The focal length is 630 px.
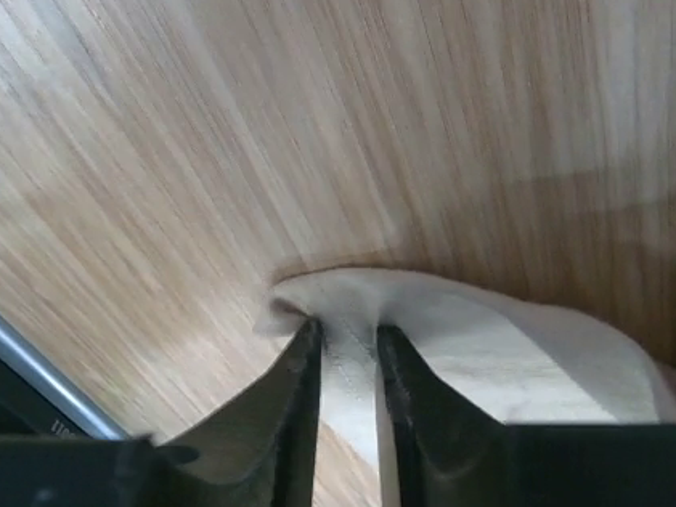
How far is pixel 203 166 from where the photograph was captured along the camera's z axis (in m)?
0.123

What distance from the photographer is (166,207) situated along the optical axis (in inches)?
5.26

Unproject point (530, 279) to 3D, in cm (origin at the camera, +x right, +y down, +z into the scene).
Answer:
(3.9, 0.5, 12.6)

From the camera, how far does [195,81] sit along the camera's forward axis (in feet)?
0.360

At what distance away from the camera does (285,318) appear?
0.151m

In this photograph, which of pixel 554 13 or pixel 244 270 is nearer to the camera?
pixel 554 13

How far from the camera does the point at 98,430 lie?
0.720ft

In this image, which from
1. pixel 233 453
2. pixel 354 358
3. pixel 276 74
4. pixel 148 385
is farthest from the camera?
pixel 148 385

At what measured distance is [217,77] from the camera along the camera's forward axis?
10.8 cm

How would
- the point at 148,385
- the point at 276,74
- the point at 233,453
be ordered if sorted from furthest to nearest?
the point at 148,385
the point at 276,74
the point at 233,453

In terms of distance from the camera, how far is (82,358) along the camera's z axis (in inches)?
7.41

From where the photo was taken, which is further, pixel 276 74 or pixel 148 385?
pixel 148 385

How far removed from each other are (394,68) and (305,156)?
0.082 ft

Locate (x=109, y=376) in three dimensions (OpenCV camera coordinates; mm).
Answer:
(-69, 37, 192)

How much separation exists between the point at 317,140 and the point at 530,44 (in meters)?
0.040

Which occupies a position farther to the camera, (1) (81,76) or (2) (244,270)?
(2) (244,270)

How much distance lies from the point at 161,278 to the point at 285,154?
0.053 meters

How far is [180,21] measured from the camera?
0.102 m

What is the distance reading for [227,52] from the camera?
104 mm

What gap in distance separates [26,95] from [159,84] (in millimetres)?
28

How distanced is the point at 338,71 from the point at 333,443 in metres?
0.127

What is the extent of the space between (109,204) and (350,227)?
0.173ft

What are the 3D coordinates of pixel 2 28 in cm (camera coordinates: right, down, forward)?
(-5.7, -3.9, 11.0)
